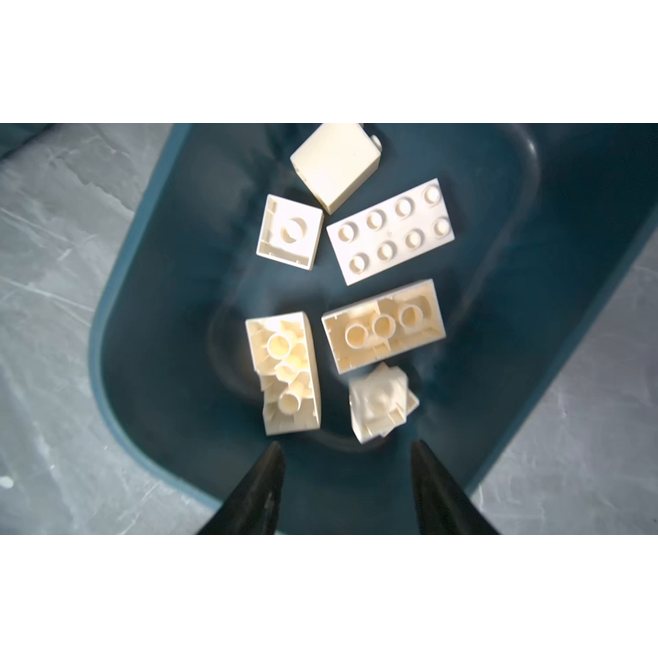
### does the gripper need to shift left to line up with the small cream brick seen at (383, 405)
No.

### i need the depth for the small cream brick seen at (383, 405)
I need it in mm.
About 134 millimetres.

